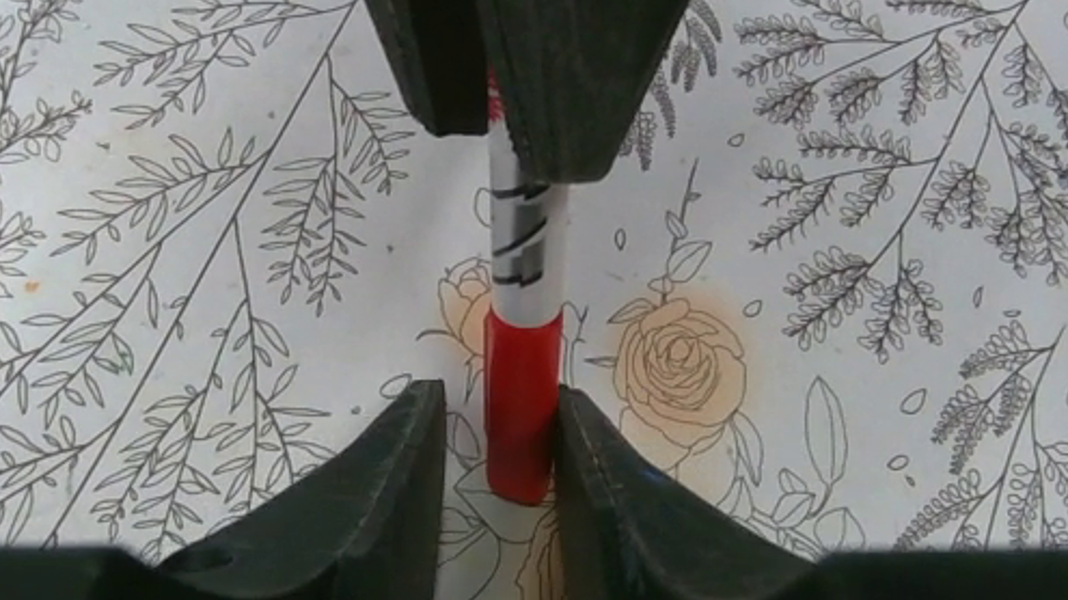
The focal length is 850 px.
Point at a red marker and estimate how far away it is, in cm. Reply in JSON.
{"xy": [527, 208], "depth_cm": 10.3}
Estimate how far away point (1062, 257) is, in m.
0.183
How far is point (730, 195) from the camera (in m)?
0.176
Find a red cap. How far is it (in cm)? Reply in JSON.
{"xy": [521, 357], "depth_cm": 12.2}
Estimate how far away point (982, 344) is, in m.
0.174
